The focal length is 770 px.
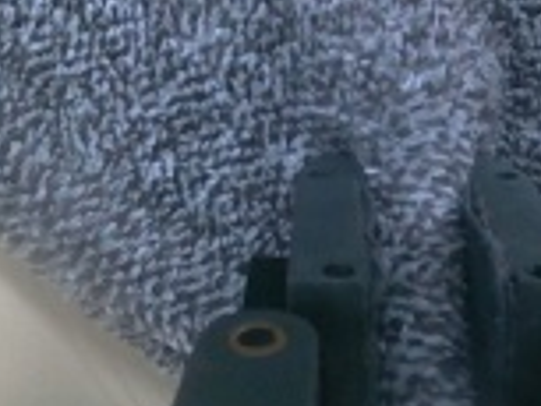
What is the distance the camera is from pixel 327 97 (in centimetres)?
9.3

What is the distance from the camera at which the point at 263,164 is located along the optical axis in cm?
9.3

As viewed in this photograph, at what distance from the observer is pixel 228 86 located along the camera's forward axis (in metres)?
0.095

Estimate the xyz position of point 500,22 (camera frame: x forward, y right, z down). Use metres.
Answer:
(0.102, 0.032, -0.025)

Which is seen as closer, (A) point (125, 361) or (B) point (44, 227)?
(B) point (44, 227)

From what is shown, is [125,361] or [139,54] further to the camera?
[125,361]

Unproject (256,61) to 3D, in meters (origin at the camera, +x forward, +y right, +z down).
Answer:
(0.095, -0.002, -0.018)

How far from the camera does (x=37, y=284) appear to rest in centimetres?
14.1

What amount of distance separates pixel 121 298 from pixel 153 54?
0.030 meters

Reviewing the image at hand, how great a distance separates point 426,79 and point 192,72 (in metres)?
0.029

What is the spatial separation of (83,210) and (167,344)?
19 millimetres

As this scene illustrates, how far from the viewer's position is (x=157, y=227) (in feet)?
0.305

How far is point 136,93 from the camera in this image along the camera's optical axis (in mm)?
96

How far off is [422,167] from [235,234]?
2.3cm

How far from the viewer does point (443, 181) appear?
3.52 inches

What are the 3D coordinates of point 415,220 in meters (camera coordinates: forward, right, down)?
(0.088, 0.017, 0.002)

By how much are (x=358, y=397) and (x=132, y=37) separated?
0.054m

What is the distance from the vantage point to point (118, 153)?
0.311 ft

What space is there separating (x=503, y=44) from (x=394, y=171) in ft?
0.088

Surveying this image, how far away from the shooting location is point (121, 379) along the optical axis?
0.135 meters

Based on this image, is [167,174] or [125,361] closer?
[167,174]
